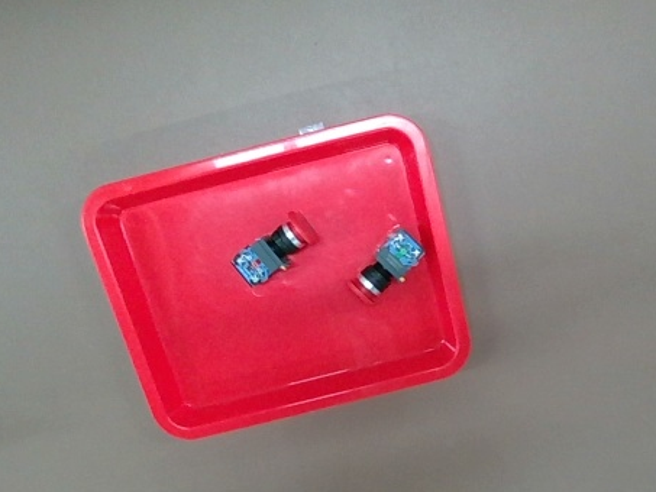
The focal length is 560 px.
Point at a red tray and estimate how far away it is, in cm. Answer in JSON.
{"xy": [229, 355], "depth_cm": 58.6}
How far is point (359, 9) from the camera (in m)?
0.515
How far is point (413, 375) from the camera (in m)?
0.570
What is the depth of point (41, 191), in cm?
53.9
